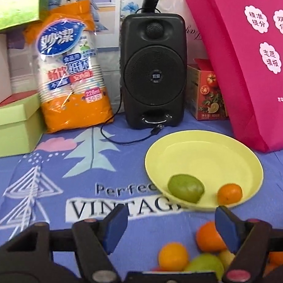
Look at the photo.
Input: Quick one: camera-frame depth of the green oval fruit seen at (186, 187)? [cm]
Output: From the viewpoint of this photo, the green oval fruit seen at (186, 187) is 28.7 centimetres away.
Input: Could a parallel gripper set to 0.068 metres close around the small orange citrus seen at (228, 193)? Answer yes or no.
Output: Yes.
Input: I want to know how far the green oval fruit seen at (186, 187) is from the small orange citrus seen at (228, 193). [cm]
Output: The estimated distance from the small orange citrus seen at (228, 193) to the green oval fruit seen at (186, 187) is 5.7 centimetres.
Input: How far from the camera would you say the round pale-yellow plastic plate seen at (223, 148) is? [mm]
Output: The distance from the camera to the round pale-yellow plastic plate seen at (223, 148) is 408 millimetres.
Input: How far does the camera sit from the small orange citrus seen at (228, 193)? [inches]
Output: Relative to the camera, the small orange citrus seen at (228, 193) sits at a depth of 11.3 inches.
